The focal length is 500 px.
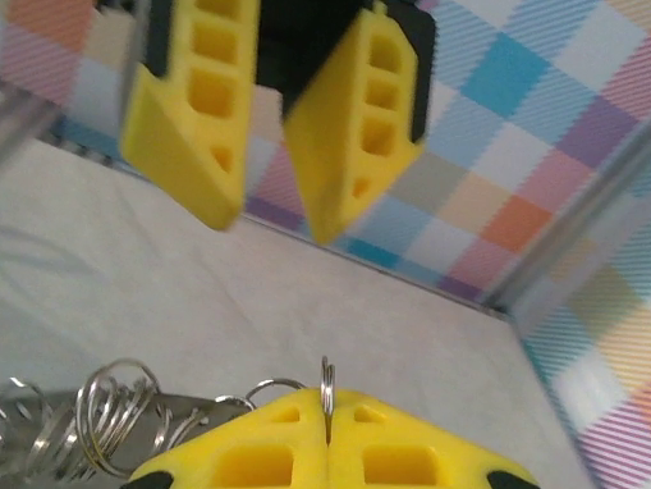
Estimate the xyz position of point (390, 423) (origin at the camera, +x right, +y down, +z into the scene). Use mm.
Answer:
(10, 27, 77)

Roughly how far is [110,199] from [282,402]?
510mm

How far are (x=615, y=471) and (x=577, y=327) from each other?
195 millimetres

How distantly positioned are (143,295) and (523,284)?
62.3 cm

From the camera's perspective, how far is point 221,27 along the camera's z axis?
11.4cm

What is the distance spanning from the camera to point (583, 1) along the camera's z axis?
1.947 feet

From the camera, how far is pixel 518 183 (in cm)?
74.5

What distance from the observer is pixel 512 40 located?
2.015 ft

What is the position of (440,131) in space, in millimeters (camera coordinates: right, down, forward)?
(157, -155, 683)

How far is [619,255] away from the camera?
0.708 meters

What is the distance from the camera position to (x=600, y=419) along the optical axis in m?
0.645

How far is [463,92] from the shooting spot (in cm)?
65.1

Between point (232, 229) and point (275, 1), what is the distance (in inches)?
18.35

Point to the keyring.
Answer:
(110,414)

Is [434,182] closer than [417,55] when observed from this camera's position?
No

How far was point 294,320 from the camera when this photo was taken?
541 mm

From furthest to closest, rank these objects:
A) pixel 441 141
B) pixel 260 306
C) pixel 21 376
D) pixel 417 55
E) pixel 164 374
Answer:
1. pixel 441 141
2. pixel 260 306
3. pixel 164 374
4. pixel 21 376
5. pixel 417 55

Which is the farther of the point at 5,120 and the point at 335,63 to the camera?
the point at 5,120
